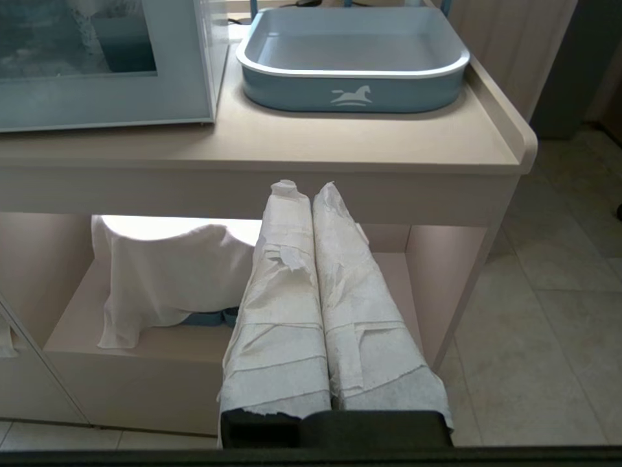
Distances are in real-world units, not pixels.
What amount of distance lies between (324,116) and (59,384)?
2.908 ft

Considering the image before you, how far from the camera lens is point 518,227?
70.45 inches

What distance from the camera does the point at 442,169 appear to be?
0.527 m

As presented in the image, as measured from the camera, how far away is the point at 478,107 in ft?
2.072

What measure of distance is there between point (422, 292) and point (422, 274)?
41 millimetres

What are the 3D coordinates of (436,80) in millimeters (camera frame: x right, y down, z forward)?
(170, -209, 593)

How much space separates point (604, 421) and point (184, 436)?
3.840 ft

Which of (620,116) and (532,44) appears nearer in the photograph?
(532,44)

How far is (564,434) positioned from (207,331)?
1.034m

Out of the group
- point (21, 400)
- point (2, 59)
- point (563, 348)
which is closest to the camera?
point (2, 59)

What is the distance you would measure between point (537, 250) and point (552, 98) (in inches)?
37.71

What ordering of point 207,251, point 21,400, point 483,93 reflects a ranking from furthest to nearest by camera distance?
point 21,400 > point 207,251 > point 483,93

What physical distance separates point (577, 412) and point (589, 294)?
19.00 inches

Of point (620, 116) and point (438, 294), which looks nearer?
point (438, 294)

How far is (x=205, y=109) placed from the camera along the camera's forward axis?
0.548 metres

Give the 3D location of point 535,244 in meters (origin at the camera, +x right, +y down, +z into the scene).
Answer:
(0.874, 0.042, 1.729)

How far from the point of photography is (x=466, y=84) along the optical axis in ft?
2.243

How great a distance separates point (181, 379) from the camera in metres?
0.903

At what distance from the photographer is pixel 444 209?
0.579 m

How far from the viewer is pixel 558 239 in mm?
1748

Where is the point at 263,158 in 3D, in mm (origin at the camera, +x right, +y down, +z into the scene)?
(-61, -93, 522)

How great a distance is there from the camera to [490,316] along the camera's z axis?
148.2 cm

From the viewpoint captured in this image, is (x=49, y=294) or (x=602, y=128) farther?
(x=602, y=128)
